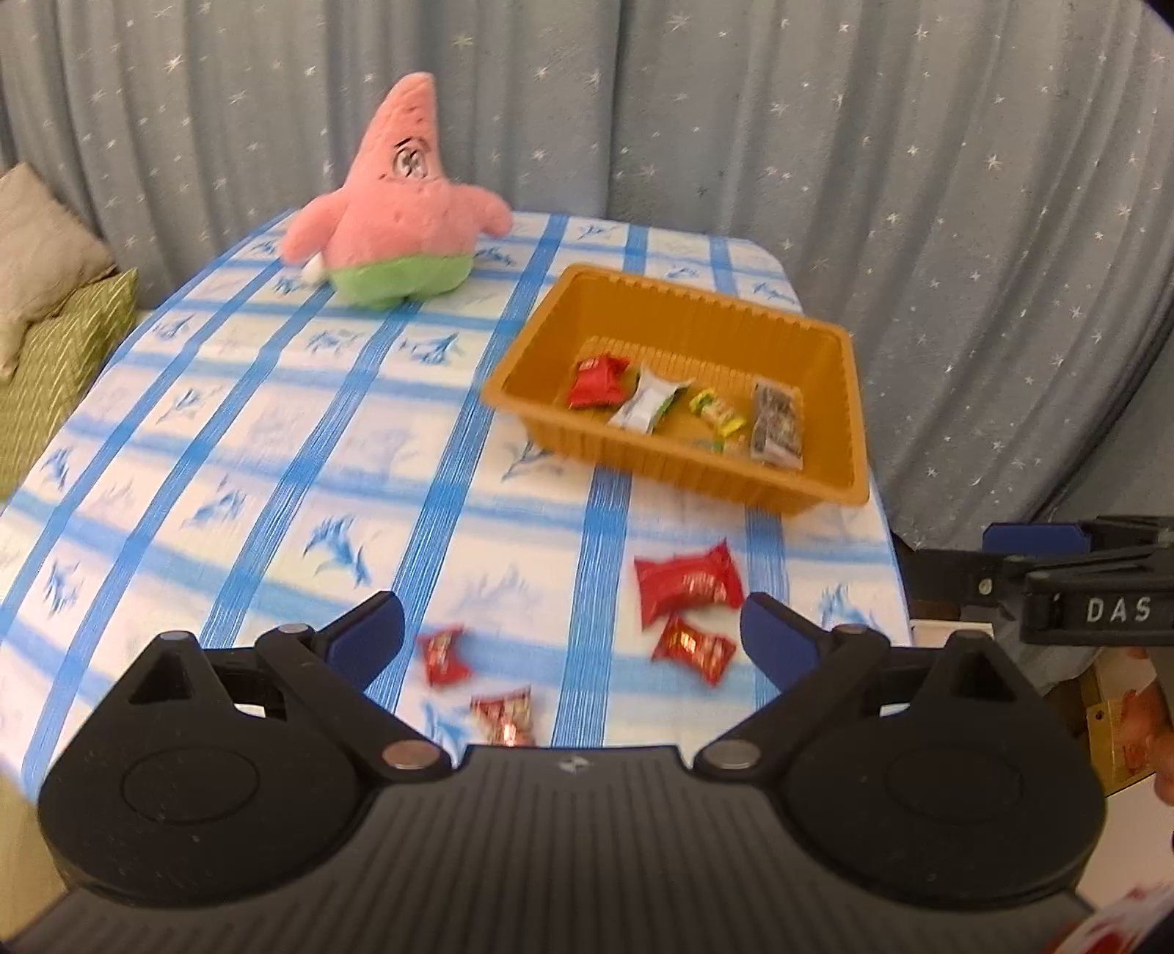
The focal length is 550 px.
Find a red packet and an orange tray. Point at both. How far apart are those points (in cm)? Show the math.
Red packet: at (706, 577), depth ≈ 32.0 cm
Orange tray: at (679, 332), depth ≈ 50.2 cm
Gap in the image plane ≈ 19.4 cm
Depth gap = 50.2 − 32.0 = 18.2 cm
Total distance = √(gap in the image plane² + depth gap²) = √(19.4² + 18.2²) = 26.6 cm
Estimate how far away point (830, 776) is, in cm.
5.2
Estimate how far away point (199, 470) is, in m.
0.386
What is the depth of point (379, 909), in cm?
3.5
